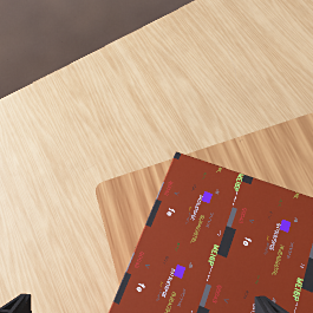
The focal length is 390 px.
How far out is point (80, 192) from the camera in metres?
0.40

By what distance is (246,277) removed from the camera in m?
0.27

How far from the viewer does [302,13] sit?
0.47 metres

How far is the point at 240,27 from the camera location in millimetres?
468
